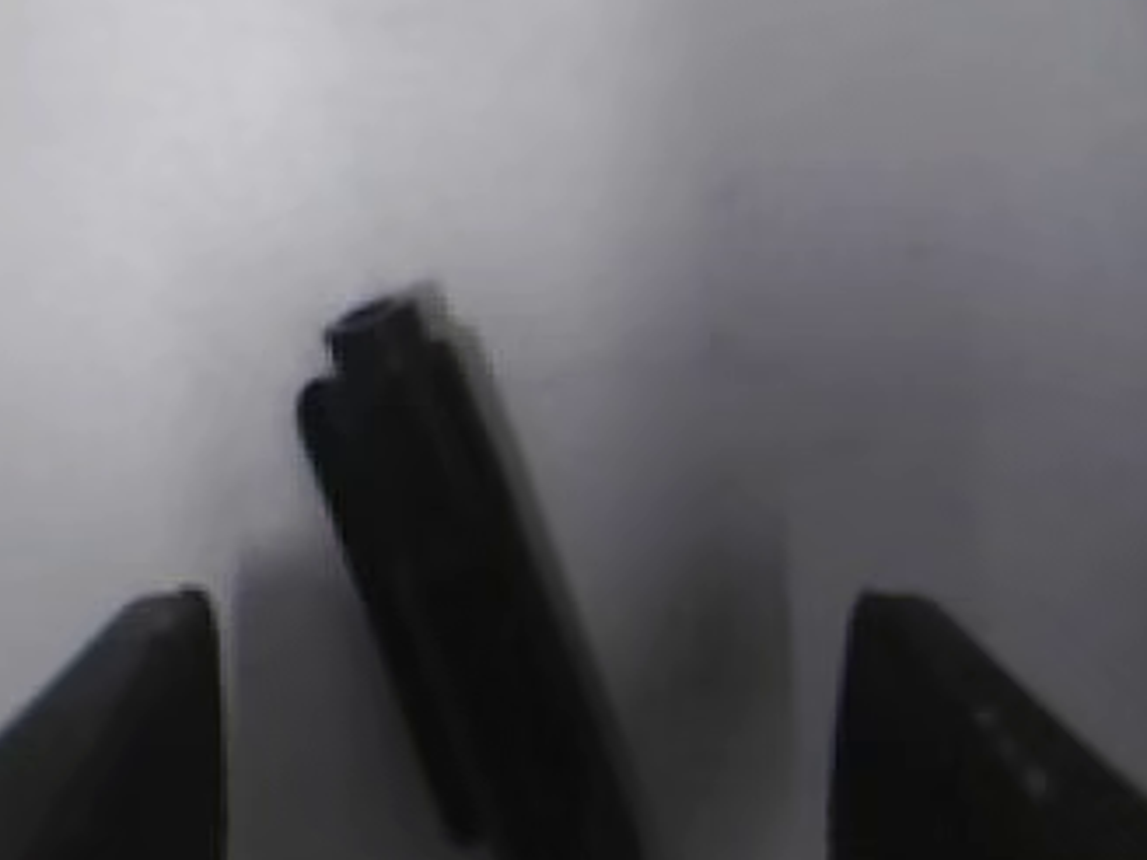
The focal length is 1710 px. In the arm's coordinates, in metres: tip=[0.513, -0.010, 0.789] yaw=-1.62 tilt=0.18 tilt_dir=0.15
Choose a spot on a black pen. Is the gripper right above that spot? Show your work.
Black pen: at (477, 672)
Spot straight below the gripper: (520, 666)
Error right in the image ≈ -0.004 m
Error up in the image ≈ -0.001 m
Image right, in the arm's axes = (cos(yaw), sin(yaw)) = (cos(-1.62), sin(-1.62)) = (-0.049, -0.999)
Image up, in the arm's axes = (-sin(yaw), cos(yaw)) = (0.999, -0.049)
Move = error right × image right + error up × image up = -0.004 × (-0.049, -0.999) + (-0.001) × (0.999, -0.049) = (-0.001, 0.004) m
New position = tip + move = (0.513, -0.010) + (-0.001, 0.004) = (0.512, -0.006) m
Distance to move = √((-0.001)² + 0.004²) = 0.004 m
Lined up (within 0.02 m)? 0.004 < 0.02, so yes
